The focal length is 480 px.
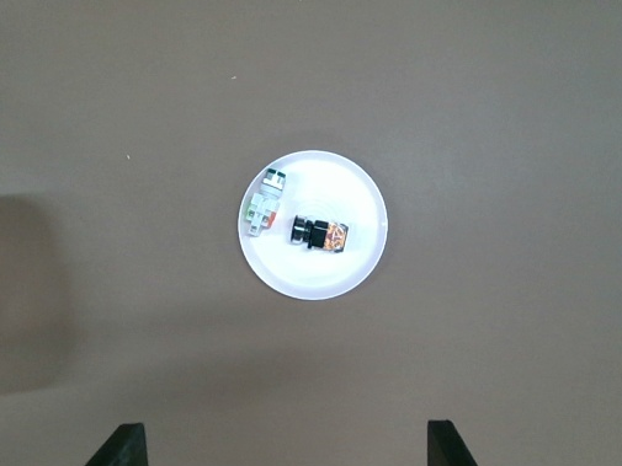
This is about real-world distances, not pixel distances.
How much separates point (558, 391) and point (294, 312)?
356 mm

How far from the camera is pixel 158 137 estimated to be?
614mm

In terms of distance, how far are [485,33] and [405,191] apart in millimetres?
219

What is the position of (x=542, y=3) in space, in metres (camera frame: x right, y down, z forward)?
(0.287, -0.285, 0.596)

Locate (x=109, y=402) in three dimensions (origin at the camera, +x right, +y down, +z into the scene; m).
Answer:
(-0.265, 0.224, 0.616)

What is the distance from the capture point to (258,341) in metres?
0.610

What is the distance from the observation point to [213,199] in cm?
61.2

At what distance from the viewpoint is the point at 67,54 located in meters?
0.617

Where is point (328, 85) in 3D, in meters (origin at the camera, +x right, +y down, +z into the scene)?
(0.022, -0.185, 0.606)

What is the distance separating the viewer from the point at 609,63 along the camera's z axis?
594mm

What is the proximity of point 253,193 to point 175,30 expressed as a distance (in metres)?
0.230

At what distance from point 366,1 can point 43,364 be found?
624 millimetres

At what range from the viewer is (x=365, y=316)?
606 mm

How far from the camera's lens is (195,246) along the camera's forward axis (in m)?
0.613

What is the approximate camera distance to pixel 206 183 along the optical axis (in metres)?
0.612

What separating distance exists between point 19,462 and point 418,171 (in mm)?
650

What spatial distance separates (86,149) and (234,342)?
31.1cm

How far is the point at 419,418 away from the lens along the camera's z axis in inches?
23.76
